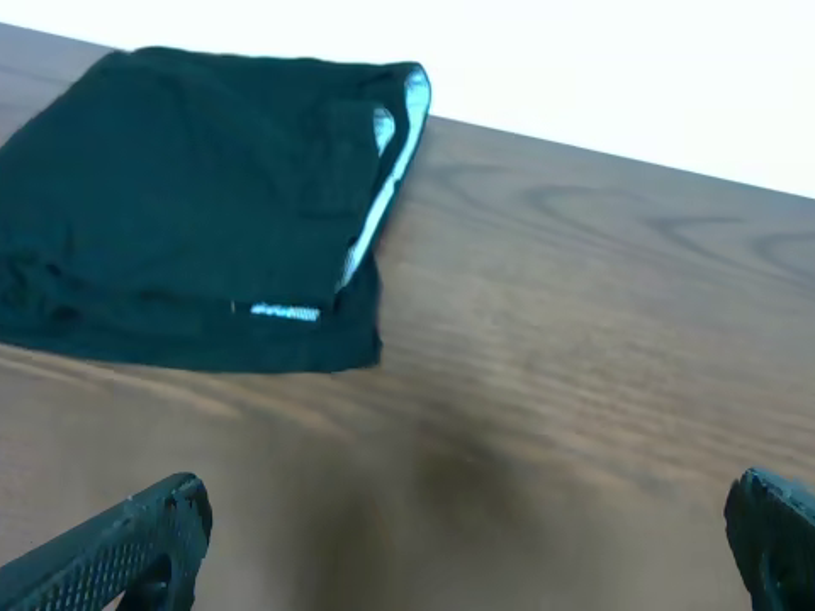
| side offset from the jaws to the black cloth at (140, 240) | Left by 0.186 meters |
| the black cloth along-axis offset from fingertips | 0.221 meters |
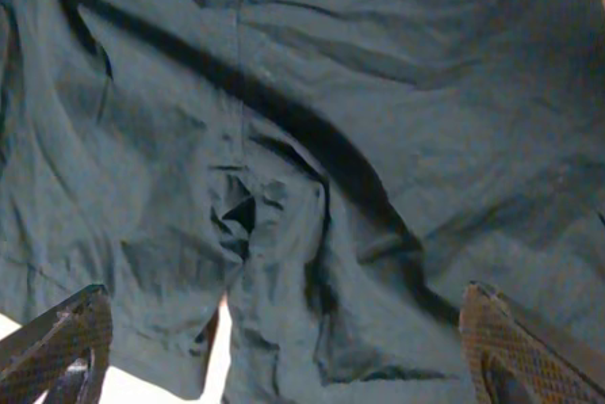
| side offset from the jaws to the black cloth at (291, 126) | Right by 0.005 meters |
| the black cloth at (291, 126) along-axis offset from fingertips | 0.252 meters |
